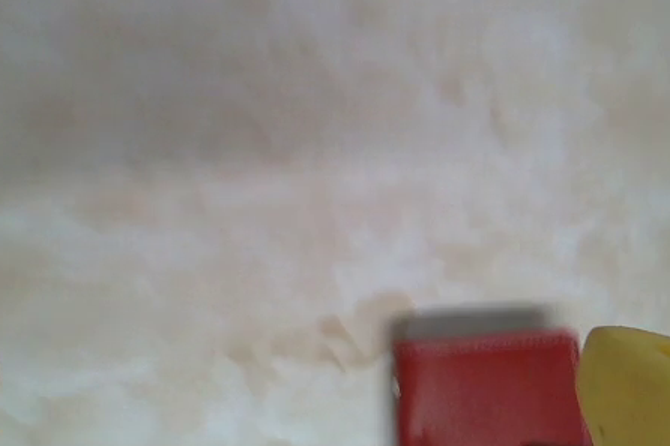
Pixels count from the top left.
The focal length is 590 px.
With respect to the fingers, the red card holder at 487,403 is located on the right.
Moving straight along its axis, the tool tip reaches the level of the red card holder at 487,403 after 85 mm.
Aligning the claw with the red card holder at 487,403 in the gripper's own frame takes 75 mm to the right and 113 mm down.
